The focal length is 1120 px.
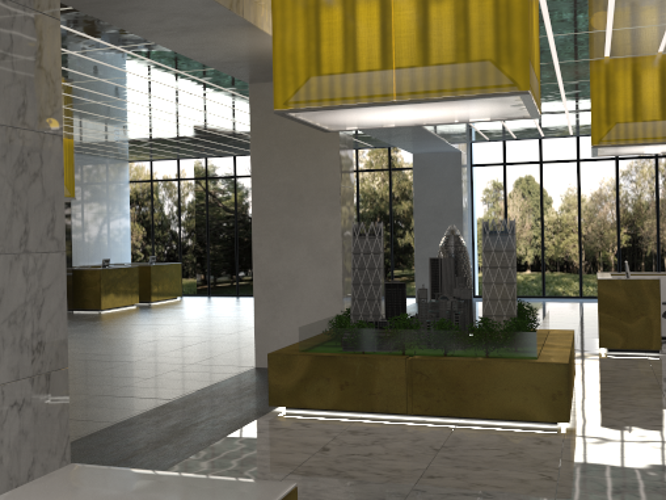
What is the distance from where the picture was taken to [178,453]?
13.0m

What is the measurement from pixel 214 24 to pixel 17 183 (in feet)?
24.6

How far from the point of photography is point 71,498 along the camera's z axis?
5.56 meters

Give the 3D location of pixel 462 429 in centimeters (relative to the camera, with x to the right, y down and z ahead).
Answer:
(149, 225, 1544)

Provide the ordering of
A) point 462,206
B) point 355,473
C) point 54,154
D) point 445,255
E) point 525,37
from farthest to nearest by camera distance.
point 462,206 > point 445,255 > point 525,37 > point 355,473 > point 54,154

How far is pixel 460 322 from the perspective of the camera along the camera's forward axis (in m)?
17.7

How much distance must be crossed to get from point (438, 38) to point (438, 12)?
330mm

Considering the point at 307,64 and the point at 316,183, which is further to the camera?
the point at 316,183

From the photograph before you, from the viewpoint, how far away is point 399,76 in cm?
1556

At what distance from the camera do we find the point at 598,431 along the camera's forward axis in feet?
51.5

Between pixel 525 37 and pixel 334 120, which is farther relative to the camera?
pixel 334 120

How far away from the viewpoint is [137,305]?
42404 millimetres

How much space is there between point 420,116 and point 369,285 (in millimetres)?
2662

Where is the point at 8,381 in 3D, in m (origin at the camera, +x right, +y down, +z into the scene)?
(-2.39, 1.02, 8.40)

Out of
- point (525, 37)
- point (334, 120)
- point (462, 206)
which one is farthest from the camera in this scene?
point (462, 206)

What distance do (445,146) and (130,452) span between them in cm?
2895

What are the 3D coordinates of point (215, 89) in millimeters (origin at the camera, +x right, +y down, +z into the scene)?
(-2580, -3712, 26698)

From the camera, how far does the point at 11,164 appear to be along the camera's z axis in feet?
27.9

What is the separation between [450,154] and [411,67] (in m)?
28.4

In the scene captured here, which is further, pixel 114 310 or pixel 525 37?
pixel 114 310

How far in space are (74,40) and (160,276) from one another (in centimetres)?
2572

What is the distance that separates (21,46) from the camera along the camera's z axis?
8734 millimetres

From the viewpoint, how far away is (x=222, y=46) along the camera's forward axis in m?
17.5
